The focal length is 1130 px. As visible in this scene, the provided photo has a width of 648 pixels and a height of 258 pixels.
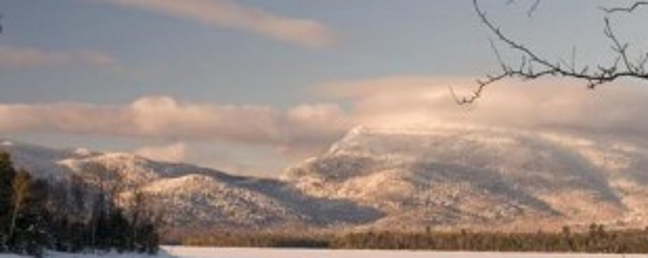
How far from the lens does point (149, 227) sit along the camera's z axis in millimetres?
53732

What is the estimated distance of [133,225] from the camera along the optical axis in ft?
176

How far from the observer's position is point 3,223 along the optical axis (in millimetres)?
41230

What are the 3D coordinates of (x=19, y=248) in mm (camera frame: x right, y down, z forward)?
(-11155, 4384, 41207)

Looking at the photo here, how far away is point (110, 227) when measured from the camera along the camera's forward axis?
52.3m

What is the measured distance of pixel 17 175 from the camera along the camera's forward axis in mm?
47155

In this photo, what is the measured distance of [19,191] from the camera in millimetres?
41279

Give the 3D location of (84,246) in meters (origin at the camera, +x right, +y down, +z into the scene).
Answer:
(-10.51, 5.16, 49.44)

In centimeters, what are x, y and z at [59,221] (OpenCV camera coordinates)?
(-1178, 411, 5010)

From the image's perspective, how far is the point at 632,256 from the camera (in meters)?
66.7

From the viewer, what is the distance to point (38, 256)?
1641 inches

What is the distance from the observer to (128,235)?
2069 inches
